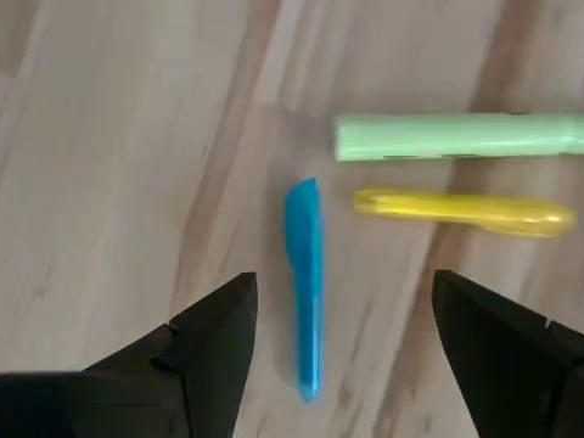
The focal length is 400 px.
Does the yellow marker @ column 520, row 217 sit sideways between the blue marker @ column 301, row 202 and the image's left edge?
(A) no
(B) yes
(A)

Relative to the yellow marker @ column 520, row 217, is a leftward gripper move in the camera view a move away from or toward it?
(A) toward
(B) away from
(B)

